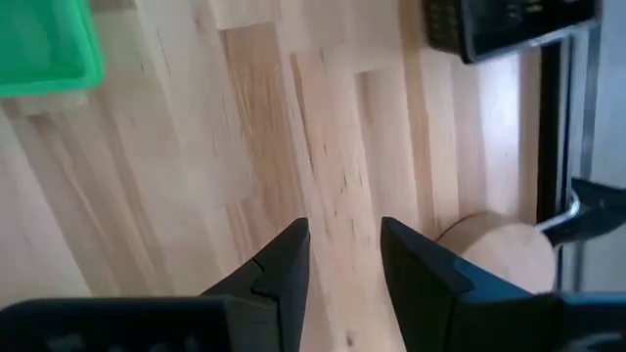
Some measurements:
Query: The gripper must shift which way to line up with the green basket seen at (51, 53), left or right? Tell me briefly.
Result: The lateral correction needed for the green basket seen at (51, 53) is to the left.
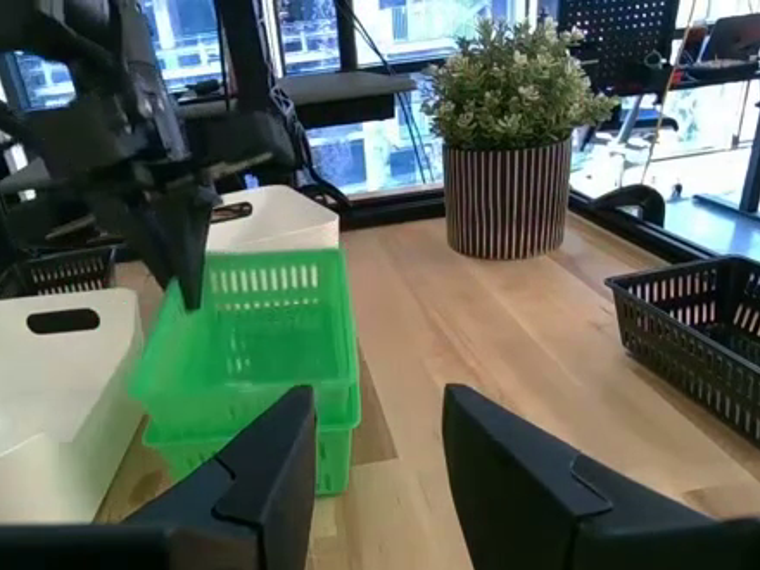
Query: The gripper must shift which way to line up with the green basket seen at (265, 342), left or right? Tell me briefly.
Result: The lateral correction needed for the green basket seen at (265, 342) is to the left.
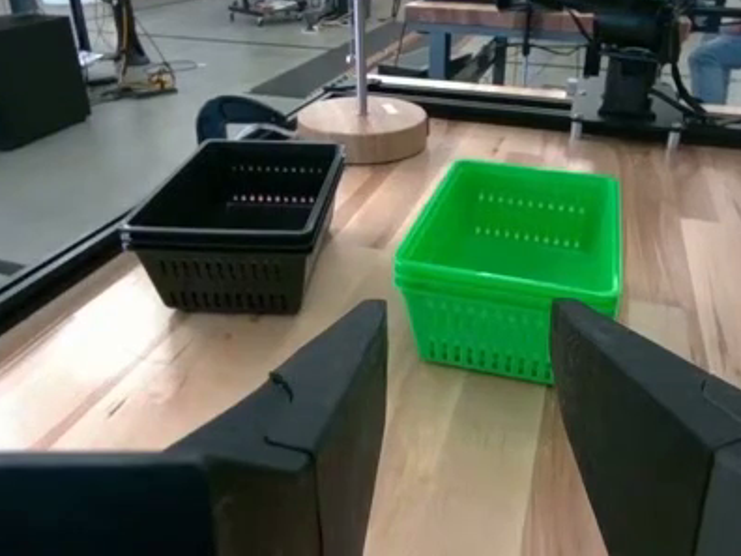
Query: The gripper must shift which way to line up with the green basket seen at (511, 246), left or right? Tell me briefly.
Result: The lateral correction needed for the green basket seen at (511, 246) is to the right.
